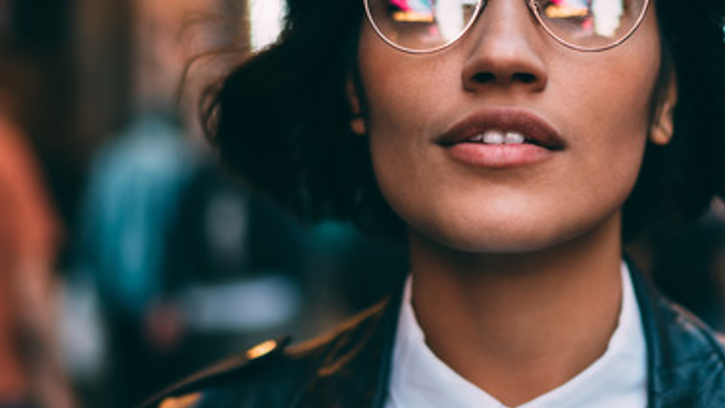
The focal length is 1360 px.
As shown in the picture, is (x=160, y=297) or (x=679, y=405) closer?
(x=679, y=405)

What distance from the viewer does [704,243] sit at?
521cm

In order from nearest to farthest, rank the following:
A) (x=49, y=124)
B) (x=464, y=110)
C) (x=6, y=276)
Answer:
(x=464, y=110)
(x=6, y=276)
(x=49, y=124)

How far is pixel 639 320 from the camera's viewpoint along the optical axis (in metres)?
1.85

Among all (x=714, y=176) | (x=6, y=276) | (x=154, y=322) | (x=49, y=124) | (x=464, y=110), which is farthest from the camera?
(x=49, y=124)

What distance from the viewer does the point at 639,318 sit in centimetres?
185

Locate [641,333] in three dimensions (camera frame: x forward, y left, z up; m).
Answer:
(1.83, -0.38, -0.18)

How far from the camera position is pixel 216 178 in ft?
22.0

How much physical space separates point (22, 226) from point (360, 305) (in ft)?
4.52

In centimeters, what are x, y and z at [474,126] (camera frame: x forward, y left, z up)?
(163, -13, 9)

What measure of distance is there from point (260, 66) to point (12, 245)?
3.35 m

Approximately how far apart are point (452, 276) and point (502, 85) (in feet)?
0.92

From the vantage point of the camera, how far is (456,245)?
1649 mm

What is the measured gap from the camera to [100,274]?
6.81 metres

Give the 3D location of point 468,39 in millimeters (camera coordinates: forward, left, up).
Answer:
(1651, -128, 200)

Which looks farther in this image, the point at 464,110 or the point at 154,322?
the point at 154,322

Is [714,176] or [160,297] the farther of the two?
[160,297]

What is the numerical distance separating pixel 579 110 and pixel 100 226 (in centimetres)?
542

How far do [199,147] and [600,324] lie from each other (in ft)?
17.8

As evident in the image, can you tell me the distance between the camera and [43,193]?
10.8 m

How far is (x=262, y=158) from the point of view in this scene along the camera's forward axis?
214cm

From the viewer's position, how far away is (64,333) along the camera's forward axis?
8941mm

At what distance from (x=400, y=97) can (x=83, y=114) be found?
42.1 feet
